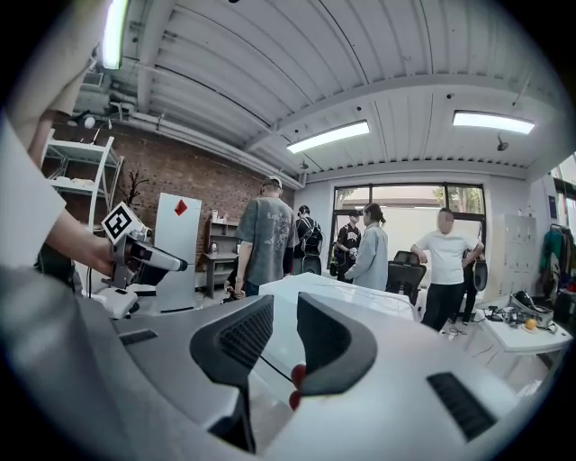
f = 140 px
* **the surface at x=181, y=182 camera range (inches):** 73
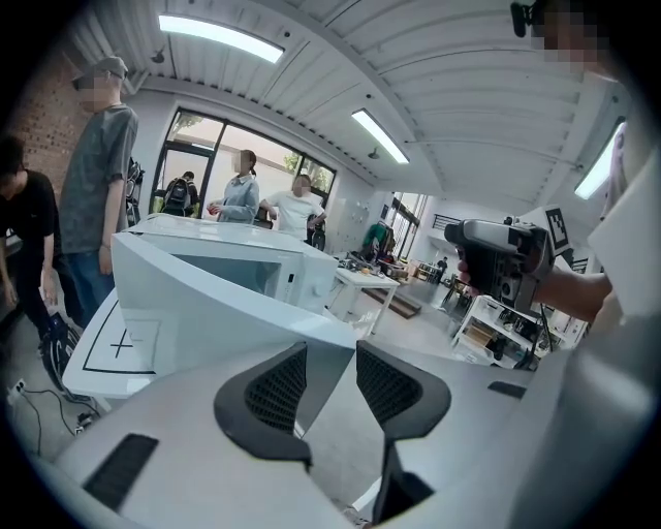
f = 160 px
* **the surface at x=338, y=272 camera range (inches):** 61
